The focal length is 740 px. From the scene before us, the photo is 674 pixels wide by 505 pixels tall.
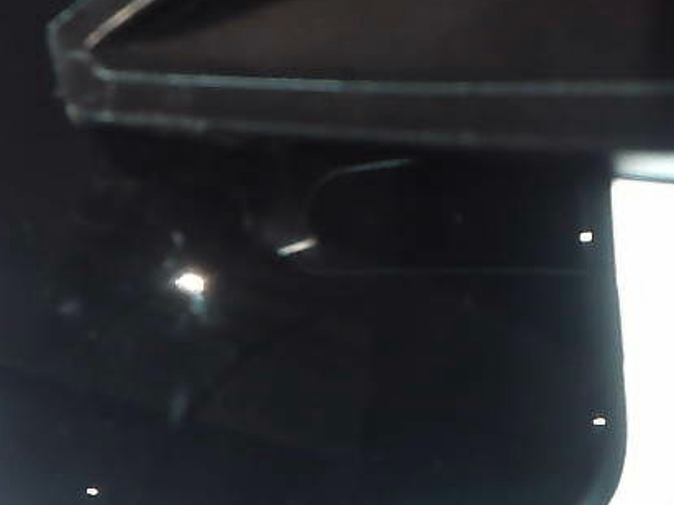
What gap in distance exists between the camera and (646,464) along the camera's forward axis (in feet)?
1.012

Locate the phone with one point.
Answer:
(269, 336)

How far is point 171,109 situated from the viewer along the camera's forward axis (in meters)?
0.082

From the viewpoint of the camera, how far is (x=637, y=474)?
0.306m

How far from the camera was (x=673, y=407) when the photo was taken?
1.057 ft

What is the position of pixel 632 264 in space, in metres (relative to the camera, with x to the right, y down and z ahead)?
(0.152, 0.006, 0.379)

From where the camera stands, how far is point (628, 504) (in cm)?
29.9

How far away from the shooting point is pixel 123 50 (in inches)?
3.23

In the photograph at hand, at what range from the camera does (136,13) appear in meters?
0.083

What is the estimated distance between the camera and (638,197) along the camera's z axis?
409mm
